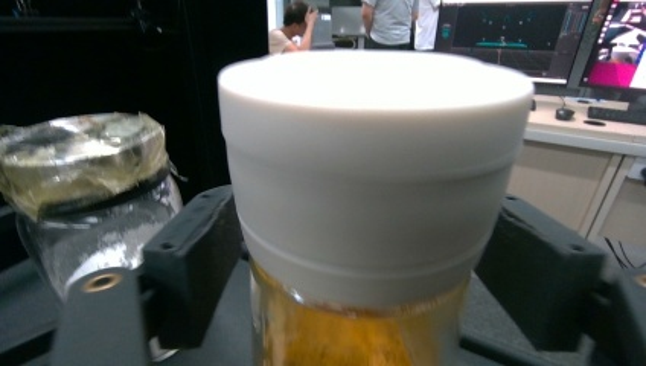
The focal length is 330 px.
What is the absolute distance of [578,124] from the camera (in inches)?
49.26

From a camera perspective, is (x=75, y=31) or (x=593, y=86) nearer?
(x=75, y=31)

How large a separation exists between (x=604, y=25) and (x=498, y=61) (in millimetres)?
401

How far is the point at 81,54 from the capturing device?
108.2cm

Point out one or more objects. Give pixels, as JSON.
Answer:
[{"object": "white lid", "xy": [374, 153]}, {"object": "amber jar", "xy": [358, 327]}]

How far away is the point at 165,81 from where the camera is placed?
132.5 cm

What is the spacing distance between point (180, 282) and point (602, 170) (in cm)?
155.4

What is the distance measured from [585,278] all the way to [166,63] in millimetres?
1501

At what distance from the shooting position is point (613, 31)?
135.7cm

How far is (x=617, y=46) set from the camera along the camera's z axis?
53.59 inches

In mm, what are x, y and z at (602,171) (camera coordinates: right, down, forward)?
(1032, -47, 1205)

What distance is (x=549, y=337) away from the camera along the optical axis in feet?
0.23

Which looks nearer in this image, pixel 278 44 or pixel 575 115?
pixel 575 115

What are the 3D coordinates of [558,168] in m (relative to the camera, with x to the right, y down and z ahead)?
(0.915, -0.061, 1.269)

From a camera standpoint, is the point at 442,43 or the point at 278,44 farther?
the point at 278,44

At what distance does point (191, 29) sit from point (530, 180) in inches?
54.59

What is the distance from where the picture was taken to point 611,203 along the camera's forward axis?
1230 mm

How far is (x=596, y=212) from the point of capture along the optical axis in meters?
1.27
